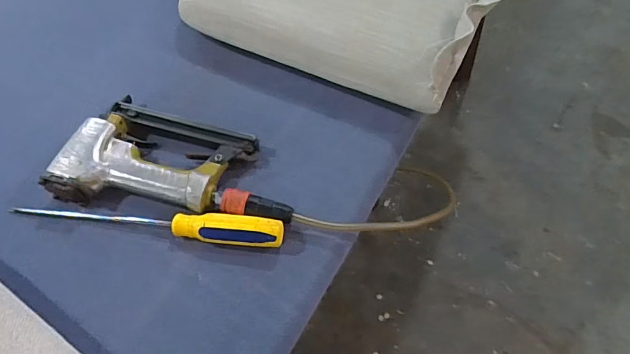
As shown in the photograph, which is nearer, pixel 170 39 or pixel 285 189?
pixel 285 189

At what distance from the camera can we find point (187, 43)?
1.867ft

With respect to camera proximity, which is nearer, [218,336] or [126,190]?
[218,336]

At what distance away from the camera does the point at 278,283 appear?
420 millimetres

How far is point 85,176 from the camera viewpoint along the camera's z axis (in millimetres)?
431

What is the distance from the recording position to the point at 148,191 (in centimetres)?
44.0

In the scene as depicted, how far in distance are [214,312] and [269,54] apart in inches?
12.25

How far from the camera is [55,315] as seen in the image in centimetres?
39.2

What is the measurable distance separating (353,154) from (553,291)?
0.95 meters

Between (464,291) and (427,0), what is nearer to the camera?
(427,0)

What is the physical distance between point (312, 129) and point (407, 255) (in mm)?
769

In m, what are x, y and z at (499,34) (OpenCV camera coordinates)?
(0.665, -0.513, 1.502)

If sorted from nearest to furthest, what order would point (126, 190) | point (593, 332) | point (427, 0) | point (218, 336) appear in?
1. point (218, 336)
2. point (126, 190)
3. point (427, 0)
4. point (593, 332)

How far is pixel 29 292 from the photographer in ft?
1.30

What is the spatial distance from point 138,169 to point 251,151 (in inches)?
4.74

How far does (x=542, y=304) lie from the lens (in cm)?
107.9

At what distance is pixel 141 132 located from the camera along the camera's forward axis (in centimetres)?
48.7

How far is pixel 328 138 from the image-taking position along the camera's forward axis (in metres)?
0.49

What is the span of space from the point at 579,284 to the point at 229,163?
109.3 cm

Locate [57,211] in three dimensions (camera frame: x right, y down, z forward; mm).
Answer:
(-284, 38, 458)

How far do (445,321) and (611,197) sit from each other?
67.0 cm

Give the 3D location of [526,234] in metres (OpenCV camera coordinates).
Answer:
(0.605, 0.164, 1.193)

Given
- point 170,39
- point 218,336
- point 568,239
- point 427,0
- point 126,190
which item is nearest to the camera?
point 218,336
